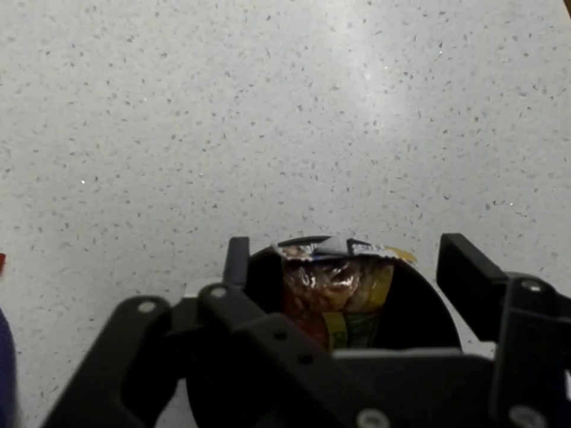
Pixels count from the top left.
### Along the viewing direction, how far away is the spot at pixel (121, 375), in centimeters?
8.7 cm

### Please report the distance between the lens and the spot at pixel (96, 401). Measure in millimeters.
81 mm

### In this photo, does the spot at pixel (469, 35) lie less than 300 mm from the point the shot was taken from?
yes

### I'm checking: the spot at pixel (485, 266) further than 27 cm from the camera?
no

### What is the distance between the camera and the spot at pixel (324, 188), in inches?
9.6 in

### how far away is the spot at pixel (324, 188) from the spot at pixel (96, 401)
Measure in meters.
0.179 m

